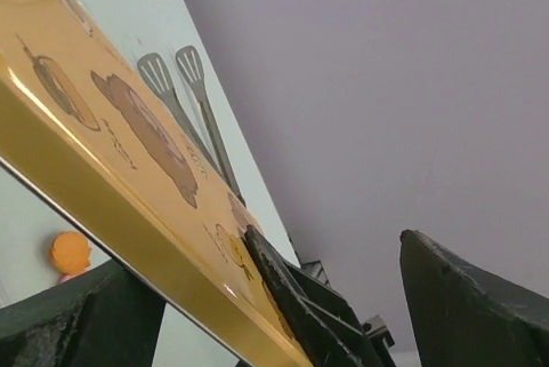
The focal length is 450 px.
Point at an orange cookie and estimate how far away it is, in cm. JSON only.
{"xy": [71, 248], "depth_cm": 43.2}
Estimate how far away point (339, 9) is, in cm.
77.5
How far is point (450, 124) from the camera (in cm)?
77.6
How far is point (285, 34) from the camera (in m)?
0.82
